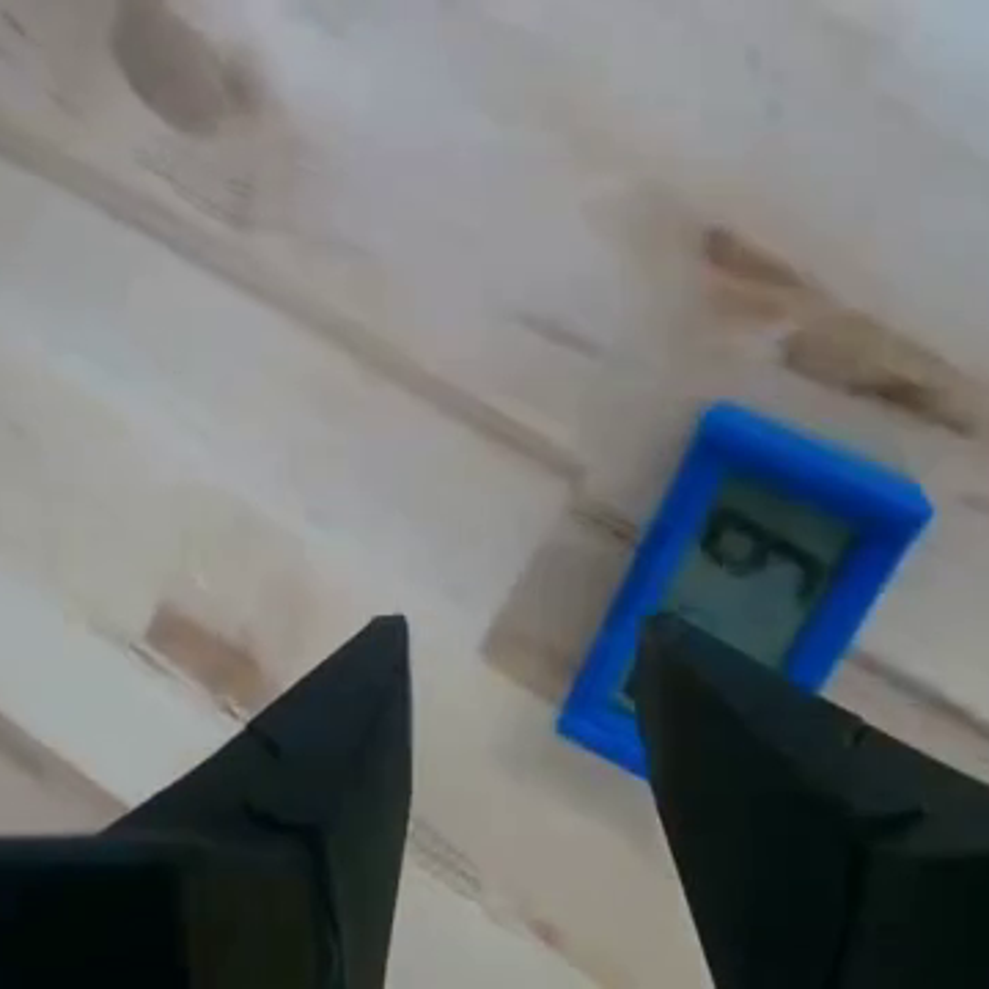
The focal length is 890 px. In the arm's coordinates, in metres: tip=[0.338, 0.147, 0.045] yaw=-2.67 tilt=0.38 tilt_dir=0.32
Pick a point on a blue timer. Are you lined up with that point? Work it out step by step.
Blue timer: at (748, 583)
Where the gripper would land: (627, 514)
Error right in the image ≈ 0.020 m
Error up in the image ≈ -0.010 m
Image right, in the arm's axes = (cos(yaw), sin(yaw)) = (cos(-2.67), sin(-2.67)) = (-0.891, -0.454)
Image up, in the arm's axes = (-sin(yaw), cos(yaw)) = (0.454, -0.891)
Move = error right × image right + error up × image up = 0.020 × (-0.891, -0.454) + (-0.010) × (0.454, -0.891) = (-0.022, 0.000) m
Target = tip + move = (0.338, 0.147) + (-0.022, 0.000) = (0.316, 0.147) m
Length of the move = √((-0.022)² + 0.000²) = 0.022 m
Lined up (within 0.02 m)? 0.022 ≥ 0.02, so no
